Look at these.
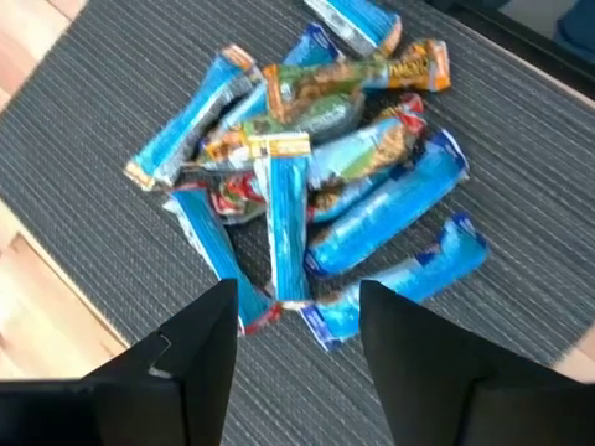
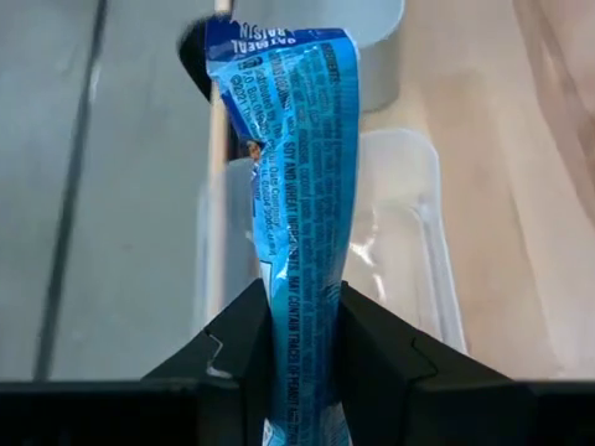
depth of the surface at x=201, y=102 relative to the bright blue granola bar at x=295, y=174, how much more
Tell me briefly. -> The surface at x=201, y=102 is farther by 143.6 centimetres.
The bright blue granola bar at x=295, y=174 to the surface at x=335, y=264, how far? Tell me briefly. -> roughly 1.9 centimetres
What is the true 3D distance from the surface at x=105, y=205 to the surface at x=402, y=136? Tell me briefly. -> roughly 143.7 centimetres
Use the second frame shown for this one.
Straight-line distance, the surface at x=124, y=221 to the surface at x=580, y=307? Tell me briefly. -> That's roughly 143.8 centimetres.
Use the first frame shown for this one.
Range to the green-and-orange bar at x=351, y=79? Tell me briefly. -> Maybe 28.0 centimetres.
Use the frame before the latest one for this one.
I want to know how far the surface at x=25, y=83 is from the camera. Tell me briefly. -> Around 36.2 centimetres.
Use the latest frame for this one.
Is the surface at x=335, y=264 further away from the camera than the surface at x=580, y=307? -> No
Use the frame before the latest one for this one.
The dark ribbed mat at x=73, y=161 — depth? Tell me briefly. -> Looks like 34.5 centimetres.
